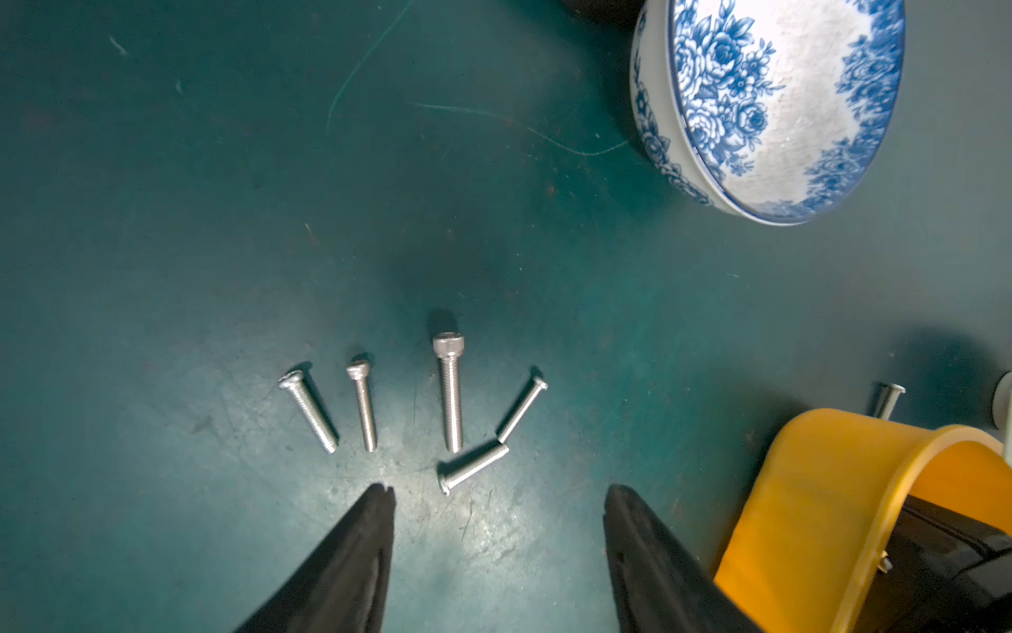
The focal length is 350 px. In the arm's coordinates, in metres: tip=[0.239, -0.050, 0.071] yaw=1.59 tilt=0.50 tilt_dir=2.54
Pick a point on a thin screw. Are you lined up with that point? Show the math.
Thin screw: pixel (539, 385)
Going straight down, the gripper lands at: (458, 421)
Error right in the picture ≈ 0.037 m
Error up in the picture ≈ 0.011 m
Picture right, in the arm's axes = (cos(yaw), sin(yaw)) = (cos(1.59), sin(1.59)) = (-0.019, 1.000)
Picture up, in the arm's axes = (-sin(yaw), cos(yaw)) = (-1.000, -0.019)
Move = error right × picture right + error up × picture up = 0.037 × (-0.019, 1.000) + 0.011 × (-1.000, -0.019) = (-0.012, 0.037) m
Target = tip + move = (0.239, -0.050) + (-0.012, 0.037) = (0.227, -0.013) m
Length of the move = √((-0.012)² + 0.037²) = 0.039 m
Lined up (within 0.02 m)? 0.039 ≥ 0.02, so no
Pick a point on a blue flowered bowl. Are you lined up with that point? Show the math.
Blue flowered bowl: pixel (764, 84)
Going straight down, the gripper lands at: (458, 421)
Error right in the picture ≈ 0.146 m
Error up in the picture ≈ 0.144 m
Picture right, in the arm's axes = (cos(yaw), sin(yaw)) = (cos(1.59), sin(1.59)) = (-0.019, 1.000)
Picture up, in the arm's axes = (-sin(yaw), cos(yaw)) = (-1.000, -0.019)
Move = error right × picture right + error up × picture up = 0.146 × (-0.019, 1.000) + 0.144 × (-1.000, -0.019) = (-0.147, 0.143) m
Target = tip + move = (0.239, -0.050) + (-0.147, 0.143) = (0.092, 0.093) m
Length of the move = √((-0.147)² + 0.143²) = 0.205 m
Lined up (within 0.02 m)? 0.205 ≥ 0.02, so no
